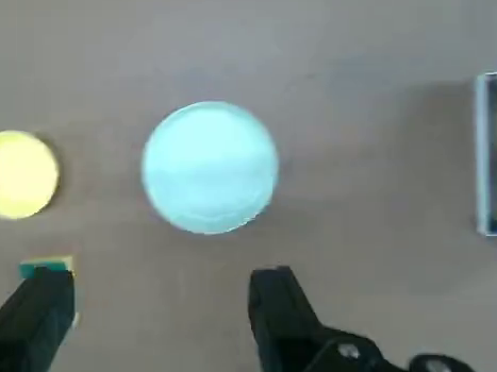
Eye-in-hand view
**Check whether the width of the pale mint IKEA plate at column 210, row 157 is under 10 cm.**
no

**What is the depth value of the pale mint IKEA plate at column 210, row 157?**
about 58.4 cm

